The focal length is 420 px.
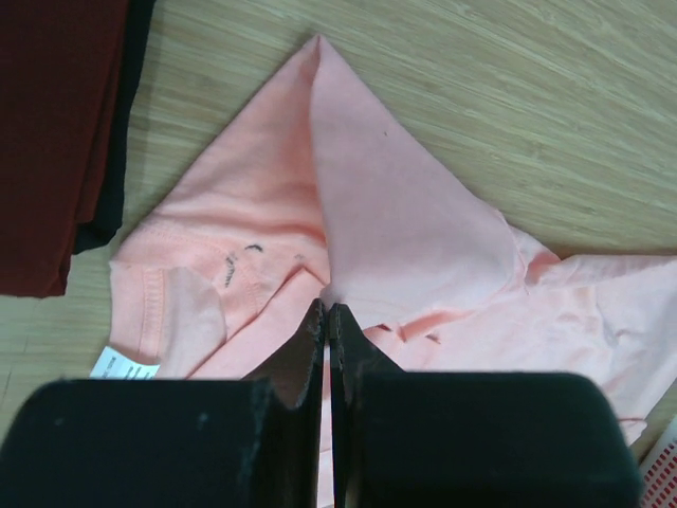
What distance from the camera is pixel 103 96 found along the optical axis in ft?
0.54

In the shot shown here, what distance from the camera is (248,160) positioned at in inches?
9.09

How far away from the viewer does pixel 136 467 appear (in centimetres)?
2.9

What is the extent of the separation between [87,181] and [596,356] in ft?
1.59

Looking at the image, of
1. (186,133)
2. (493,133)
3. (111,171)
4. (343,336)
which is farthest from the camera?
(493,133)

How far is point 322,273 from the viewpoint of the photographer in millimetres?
278

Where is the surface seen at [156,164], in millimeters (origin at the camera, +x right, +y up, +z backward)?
(-96, 48, -217)

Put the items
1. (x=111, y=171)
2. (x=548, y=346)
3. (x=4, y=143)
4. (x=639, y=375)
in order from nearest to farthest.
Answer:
(x=4, y=143) → (x=111, y=171) → (x=548, y=346) → (x=639, y=375)

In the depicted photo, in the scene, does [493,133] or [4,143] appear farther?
[493,133]

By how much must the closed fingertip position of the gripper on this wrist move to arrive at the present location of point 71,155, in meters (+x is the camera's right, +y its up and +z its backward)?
(-0.103, 0.058, -0.013)

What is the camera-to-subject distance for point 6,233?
166mm

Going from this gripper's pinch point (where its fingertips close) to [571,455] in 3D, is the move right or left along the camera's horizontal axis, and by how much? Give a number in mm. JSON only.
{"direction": "right", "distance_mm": 20}

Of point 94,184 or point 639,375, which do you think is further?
point 639,375

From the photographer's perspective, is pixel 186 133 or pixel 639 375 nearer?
pixel 186 133

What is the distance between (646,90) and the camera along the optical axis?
312mm

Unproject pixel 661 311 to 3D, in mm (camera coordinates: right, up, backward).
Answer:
(354, -61, -451)

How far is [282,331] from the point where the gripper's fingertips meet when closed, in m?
0.14

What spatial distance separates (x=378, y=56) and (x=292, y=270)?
0.14 meters

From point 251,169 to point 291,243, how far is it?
5.3 cm

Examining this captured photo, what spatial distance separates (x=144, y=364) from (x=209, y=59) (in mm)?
181

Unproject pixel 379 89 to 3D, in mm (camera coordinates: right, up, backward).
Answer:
(23, 97, -241)

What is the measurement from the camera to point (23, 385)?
0.792 ft

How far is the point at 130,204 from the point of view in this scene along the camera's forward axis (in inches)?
8.69

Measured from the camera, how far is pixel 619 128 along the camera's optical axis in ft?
1.04

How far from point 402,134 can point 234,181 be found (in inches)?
4.01

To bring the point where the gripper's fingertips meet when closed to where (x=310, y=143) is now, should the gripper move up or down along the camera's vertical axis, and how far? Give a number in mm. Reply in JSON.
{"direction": "up", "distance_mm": 80}

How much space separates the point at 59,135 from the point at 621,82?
13.94 inches
